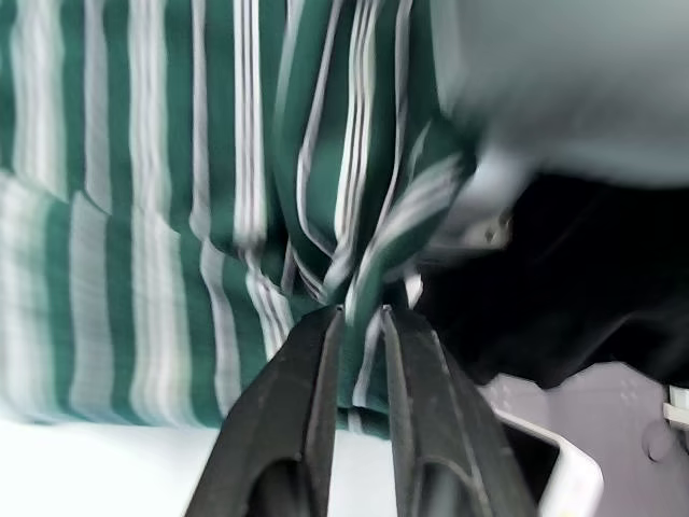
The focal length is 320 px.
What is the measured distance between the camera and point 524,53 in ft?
0.35

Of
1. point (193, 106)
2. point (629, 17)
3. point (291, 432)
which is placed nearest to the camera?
point (291, 432)

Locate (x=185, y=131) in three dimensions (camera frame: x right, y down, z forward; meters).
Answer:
(-0.067, -0.060, 0.133)

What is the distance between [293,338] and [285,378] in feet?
0.04

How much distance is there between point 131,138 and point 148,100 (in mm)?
17

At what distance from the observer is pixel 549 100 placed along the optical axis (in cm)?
11.2

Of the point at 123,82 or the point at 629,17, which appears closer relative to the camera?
the point at 629,17

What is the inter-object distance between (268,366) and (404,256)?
51mm

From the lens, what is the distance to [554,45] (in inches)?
4.02

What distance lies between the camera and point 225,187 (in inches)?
5.17

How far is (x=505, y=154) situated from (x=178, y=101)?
0.441 feet

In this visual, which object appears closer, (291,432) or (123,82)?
(291,432)

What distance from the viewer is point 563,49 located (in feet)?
0.34

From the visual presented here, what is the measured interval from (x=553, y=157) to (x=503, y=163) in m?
0.02

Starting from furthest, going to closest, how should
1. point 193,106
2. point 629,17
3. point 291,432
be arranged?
point 193,106, point 629,17, point 291,432

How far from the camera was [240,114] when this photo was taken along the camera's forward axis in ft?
0.43

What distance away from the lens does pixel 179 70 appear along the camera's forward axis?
5.27 inches

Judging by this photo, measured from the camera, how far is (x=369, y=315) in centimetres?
9.5

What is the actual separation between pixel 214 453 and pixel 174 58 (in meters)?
0.15

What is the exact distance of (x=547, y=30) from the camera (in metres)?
0.10

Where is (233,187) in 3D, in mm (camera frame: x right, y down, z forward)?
(-47, -36, 131)

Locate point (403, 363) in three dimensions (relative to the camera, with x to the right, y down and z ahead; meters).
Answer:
(0.011, 0.018, 0.068)

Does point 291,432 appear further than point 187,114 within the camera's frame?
No
